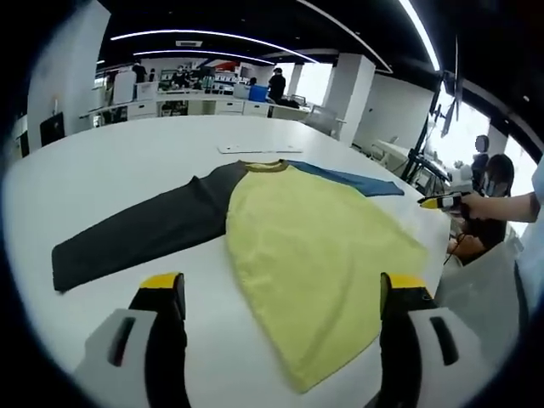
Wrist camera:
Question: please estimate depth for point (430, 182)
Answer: approx. 1509 mm

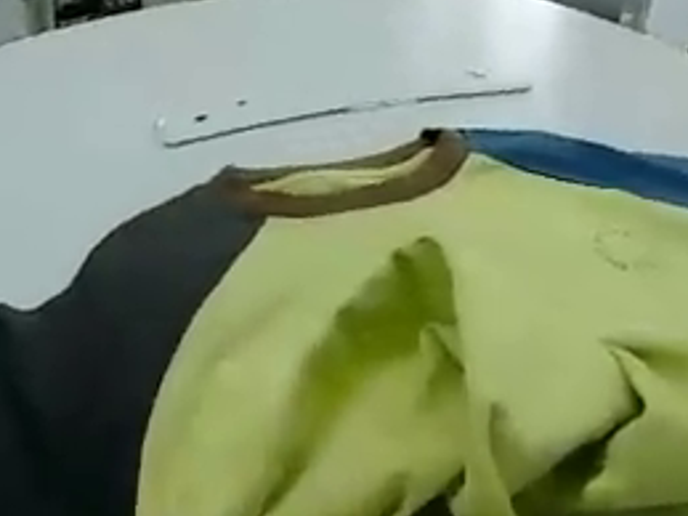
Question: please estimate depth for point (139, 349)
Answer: approx. 189 mm

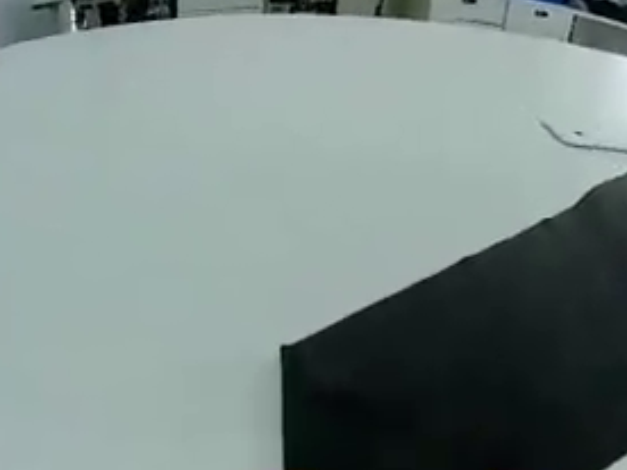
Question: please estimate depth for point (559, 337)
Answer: approx. 201 mm

